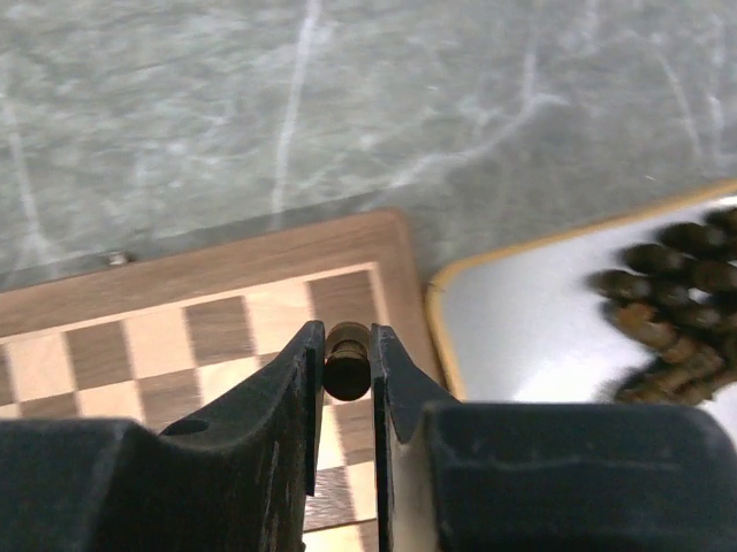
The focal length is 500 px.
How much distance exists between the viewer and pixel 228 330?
24.0 cm

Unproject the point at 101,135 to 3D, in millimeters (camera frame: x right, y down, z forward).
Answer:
(-142, -75, 265)

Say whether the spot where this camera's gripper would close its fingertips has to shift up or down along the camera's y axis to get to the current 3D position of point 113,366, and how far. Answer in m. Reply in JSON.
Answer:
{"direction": "down", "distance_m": 0.026}

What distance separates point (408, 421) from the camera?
0.077m

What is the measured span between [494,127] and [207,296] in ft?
0.548

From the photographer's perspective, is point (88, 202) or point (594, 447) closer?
point (594, 447)

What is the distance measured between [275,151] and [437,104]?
8.7 cm

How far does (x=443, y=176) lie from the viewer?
25.8cm

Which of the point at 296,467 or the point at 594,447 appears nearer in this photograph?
the point at 594,447

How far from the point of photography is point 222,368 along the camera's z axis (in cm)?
24.0

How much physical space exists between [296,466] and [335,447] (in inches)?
5.17

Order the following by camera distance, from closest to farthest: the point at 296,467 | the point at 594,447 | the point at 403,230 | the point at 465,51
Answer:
1. the point at 594,447
2. the point at 296,467
3. the point at 403,230
4. the point at 465,51

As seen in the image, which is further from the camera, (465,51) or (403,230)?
(465,51)

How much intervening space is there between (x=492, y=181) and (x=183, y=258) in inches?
6.25

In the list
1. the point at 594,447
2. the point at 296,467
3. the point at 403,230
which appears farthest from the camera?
the point at 403,230

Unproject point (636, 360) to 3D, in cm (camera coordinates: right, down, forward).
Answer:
(13.7, 4.3, 25.5)

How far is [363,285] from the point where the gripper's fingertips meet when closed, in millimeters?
88

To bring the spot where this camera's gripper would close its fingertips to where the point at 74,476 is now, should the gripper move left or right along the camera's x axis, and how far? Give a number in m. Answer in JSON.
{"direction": "left", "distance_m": 0.016}

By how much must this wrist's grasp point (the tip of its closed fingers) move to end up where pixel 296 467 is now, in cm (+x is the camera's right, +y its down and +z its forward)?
(-1.1, 2.5, -3.6)

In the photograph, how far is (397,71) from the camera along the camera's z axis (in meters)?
0.257

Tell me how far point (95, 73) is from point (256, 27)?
90 millimetres

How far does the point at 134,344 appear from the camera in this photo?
242 millimetres

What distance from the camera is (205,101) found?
26.2 cm

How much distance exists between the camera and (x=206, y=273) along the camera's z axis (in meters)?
0.240

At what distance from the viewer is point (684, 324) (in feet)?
0.782

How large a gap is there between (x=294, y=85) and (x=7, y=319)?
0.185 meters

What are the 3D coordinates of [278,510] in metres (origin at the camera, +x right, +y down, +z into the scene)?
(-0.016, 0.043, 0.091)
